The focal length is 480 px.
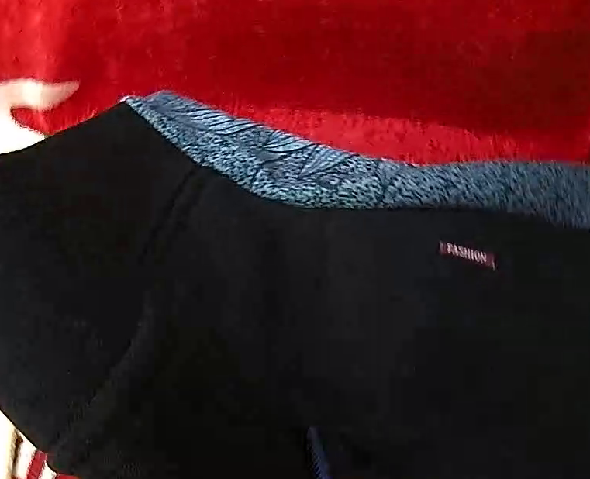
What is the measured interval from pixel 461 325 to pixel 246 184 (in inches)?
3.70

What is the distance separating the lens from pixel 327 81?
0.259 meters

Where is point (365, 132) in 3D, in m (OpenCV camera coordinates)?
(0.040, -0.060, 0.261)

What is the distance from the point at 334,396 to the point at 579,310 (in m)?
0.102

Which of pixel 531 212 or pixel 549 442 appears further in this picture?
pixel 531 212

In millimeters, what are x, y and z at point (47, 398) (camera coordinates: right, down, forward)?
(-47, 29, 78)

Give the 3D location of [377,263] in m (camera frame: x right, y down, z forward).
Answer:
(0.029, 0.008, 0.169)

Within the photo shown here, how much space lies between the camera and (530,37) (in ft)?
0.713

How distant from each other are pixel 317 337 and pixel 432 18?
0.578 feet

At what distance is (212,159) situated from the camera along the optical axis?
183mm

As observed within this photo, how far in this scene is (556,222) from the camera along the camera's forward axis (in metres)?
0.181

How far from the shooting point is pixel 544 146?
24.9 cm

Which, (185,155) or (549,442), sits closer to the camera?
(549,442)

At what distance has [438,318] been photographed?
157 mm

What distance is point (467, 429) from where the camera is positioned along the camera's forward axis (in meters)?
0.135

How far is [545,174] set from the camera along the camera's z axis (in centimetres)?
18.5

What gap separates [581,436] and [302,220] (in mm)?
127

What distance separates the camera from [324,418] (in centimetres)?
13.6

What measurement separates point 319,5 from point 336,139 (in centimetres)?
7.5

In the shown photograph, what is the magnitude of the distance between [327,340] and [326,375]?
0.039 feet
